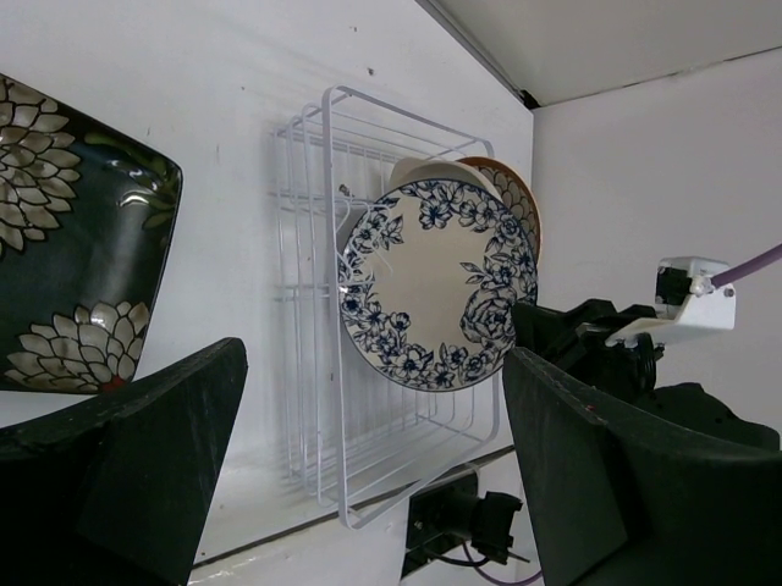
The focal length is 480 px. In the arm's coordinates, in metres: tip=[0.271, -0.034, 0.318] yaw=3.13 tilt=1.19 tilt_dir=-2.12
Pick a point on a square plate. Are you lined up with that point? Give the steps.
Square plate: at (61, 244)
Where the gripper would land if lowered straight down: (53, 329)
Gap right in the image ≈ 0.002 m
Gap up in the image ≈ 0.060 m
Image right, in the arm's axes = (cos(yaw), sin(yaw)) = (cos(3.13), sin(3.13)) = (-1.000, 0.012)
Image up, in the arm's axes = (-sin(yaw), cos(yaw)) = (-0.012, -1.000)
Move = gap right × image right + gap up × image up = 0.002 × (-1.000, 0.012) + 0.060 × (-0.012, -1.000) = (-0.003, -0.060) m
Goal = tip + move = (0.271, -0.034) + (-0.003, -0.060) = (0.268, -0.094) m
Length of the move = √((-0.003)² + (-0.060)²) = 0.060 m
Lined up (within 0.02 m)? 0.060 ≥ 0.02, so no
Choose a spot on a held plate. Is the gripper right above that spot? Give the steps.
Held plate: at (439, 281)
Where the gripper would land if lowered straight down: (53, 329)
Gap right in the image ≈ 0.314 m
Gap up in the image ≈ 0.049 m
Image right, in the arm's axes = (cos(yaw), sin(yaw)) = (cos(3.13), sin(3.13)) = (-1.000, 0.012)
Image up, in the arm's axes = (-sin(yaw), cos(yaw)) = (-0.012, -1.000)
Move = gap right × image right + gap up × image up = 0.314 × (-1.000, 0.012) + 0.049 × (-0.012, -1.000) = (-0.315, -0.045) m
Goal = tip + move = (0.271, -0.034) + (-0.315, -0.045) = (-0.044, -0.079) m
Length of the move = √((-0.315)² + (-0.045)²) = 0.318 m
Lined up (within 0.02 m)? 0.318 ≥ 0.02, so no
